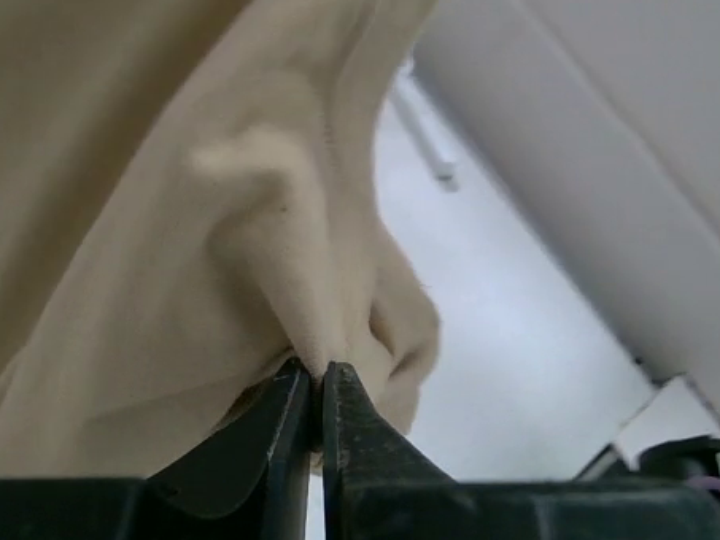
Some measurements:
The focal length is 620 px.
Question: I'd like the distance from the camera to the surface at (666, 315).
A. 1521 millimeters B. 755 millimeters
Answer: B

Question: Is the separation between the surface at (679, 353) and the camera under 400 millimeters?
A. Yes B. No
Answer: B

Question: What's the camera's distance to the surface at (600, 375)?
A. 65 millimeters B. 302 millimeters C. 140 millimeters D. 649 millimeters
Answer: D

Question: Measure the surface at (679, 353) to the surface at (523, 323), straight line.
A. 120 millimeters B. 1167 millimeters C. 546 millimeters D. 256 millimeters
Answer: D

Question: Depth estimate for the surface at (437, 459), please.
A. 2249 millimeters B. 1053 millimeters C. 4805 millimeters D. 493 millimeters
Answer: D

